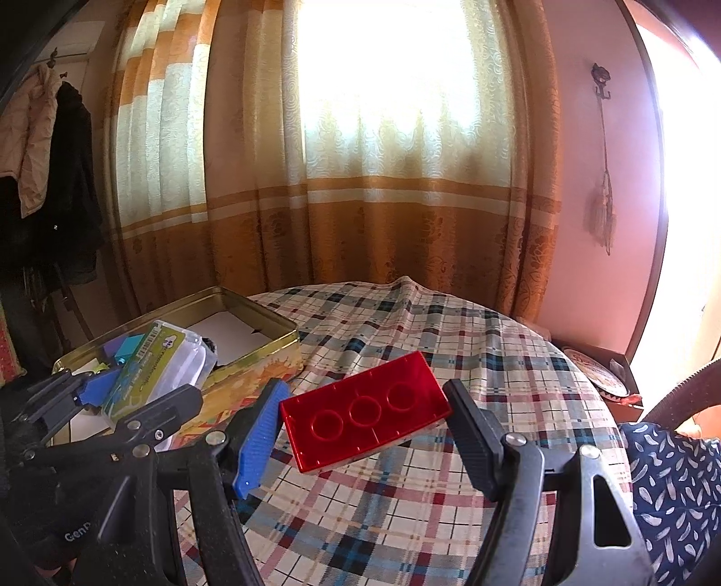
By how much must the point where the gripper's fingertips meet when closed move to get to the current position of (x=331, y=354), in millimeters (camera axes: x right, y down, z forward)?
(-38, 14, 183)

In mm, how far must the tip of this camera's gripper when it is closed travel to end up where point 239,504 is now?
133

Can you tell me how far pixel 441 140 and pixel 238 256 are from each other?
633 millimetres

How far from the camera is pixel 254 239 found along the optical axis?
0.76m

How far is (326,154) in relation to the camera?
620 millimetres

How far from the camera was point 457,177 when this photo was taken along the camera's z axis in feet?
1.93

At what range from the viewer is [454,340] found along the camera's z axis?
32.2 centimetres

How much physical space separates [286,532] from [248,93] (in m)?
0.93

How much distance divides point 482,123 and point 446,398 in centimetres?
67.7

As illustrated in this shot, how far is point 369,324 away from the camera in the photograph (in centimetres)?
36.5

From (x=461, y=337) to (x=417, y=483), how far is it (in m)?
0.20

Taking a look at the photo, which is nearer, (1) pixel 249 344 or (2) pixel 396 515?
(2) pixel 396 515

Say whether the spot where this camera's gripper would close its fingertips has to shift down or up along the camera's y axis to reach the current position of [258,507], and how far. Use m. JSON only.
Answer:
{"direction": "down", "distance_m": 0.098}

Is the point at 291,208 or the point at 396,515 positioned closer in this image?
the point at 396,515

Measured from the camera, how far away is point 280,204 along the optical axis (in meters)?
0.73

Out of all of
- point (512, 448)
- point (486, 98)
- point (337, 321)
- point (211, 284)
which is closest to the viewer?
point (512, 448)

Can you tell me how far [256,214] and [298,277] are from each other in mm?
234

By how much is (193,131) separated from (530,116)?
100.6cm

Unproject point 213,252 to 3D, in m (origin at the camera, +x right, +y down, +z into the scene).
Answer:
(-0.445, -0.172, 0.722)

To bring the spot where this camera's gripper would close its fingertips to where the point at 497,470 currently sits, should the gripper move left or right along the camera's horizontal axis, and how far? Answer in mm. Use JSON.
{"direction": "right", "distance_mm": 37}

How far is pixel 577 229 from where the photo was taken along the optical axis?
1.903 ft

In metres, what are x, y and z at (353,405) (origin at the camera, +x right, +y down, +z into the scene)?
(-0.004, 0.037, 0.104)

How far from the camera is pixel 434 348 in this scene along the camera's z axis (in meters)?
0.31

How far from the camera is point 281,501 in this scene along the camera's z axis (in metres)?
0.15

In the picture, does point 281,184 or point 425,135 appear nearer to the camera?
point 425,135

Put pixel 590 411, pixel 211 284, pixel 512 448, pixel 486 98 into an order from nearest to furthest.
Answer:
1. pixel 512 448
2. pixel 590 411
3. pixel 486 98
4. pixel 211 284

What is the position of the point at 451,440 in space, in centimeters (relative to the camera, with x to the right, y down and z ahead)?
(7.0, 10.3, 19.5)
